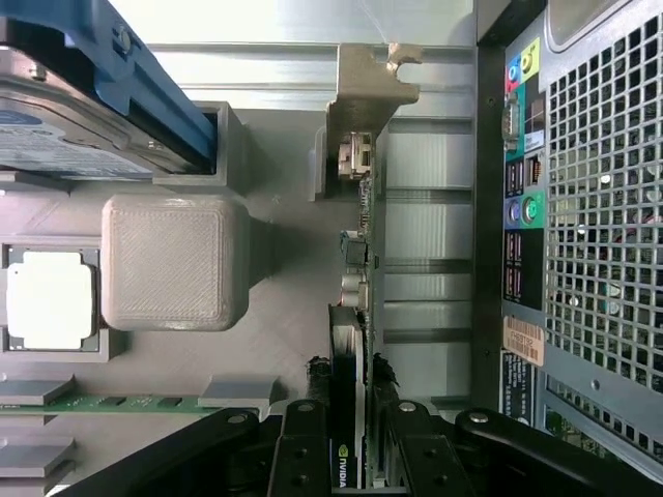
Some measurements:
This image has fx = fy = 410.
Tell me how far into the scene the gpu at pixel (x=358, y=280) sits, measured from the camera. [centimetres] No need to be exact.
~16 centimetres
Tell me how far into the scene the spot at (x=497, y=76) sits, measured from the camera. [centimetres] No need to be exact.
~21 centimetres
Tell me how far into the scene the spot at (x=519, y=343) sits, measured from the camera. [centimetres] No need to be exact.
~20 centimetres
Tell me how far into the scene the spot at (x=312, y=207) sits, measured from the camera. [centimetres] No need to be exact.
~22 centimetres
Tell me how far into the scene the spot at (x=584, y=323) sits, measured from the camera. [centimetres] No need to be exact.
~15 centimetres
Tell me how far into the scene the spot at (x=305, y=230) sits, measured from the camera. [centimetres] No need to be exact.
~22 centimetres
